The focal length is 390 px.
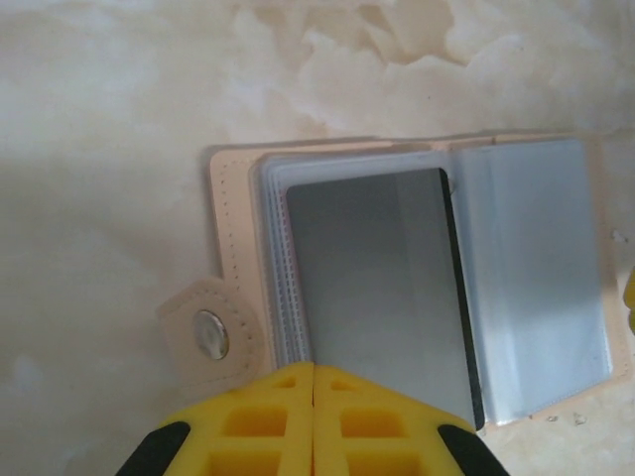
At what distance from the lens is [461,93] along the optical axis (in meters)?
0.143

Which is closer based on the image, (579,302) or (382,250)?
(382,250)

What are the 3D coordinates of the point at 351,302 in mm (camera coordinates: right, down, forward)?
(12, 18, 115)

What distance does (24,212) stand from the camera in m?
0.094

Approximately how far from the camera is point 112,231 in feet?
0.330

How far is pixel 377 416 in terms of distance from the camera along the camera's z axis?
71 mm

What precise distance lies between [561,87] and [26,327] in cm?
20.6

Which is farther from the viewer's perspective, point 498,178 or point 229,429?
point 498,178

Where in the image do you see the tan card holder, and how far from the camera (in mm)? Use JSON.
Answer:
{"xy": [233, 248], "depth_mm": 111}

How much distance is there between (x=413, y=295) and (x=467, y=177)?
0.044m

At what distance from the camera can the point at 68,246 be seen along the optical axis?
0.318 feet

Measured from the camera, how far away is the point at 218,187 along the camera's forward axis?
4.35 inches

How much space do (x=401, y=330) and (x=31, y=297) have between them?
100mm

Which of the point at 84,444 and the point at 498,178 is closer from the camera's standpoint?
the point at 84,444

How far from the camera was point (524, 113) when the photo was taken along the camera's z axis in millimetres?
154

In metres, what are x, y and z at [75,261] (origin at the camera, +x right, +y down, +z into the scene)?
(-0.059, 0.005, 0.097)

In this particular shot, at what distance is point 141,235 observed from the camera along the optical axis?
10.3 cm

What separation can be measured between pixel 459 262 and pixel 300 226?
56 mm

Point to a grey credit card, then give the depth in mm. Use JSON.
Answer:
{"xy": [377, 297], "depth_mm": 118}
